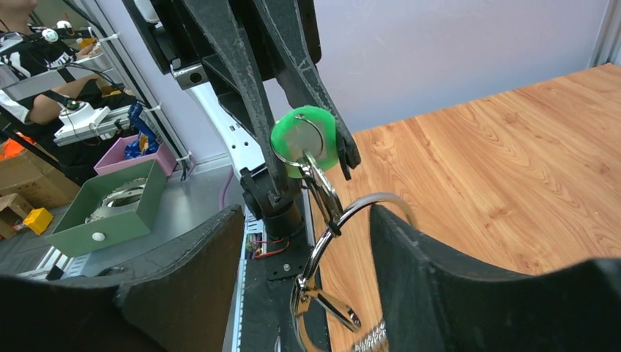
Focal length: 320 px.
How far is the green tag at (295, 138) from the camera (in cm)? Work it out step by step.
Actual size ~ 2.1 cm
Endpoints: (270, 138), (335, 138)
Size in the image = 335 - 270 = 65 px
Distance from the camera = focal length * actual size / size in the image = 320 * 2.1 / 65 = 10.3 cm
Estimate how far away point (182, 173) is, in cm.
77.5
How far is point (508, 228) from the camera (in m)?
0.448
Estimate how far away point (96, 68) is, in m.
0.627
